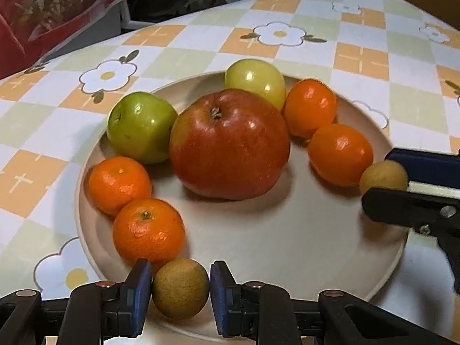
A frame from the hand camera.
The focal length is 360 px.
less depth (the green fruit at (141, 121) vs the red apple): the red apple
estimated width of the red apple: 6.8cm
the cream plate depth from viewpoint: 19.5cm
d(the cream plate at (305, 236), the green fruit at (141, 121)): 11.6cm
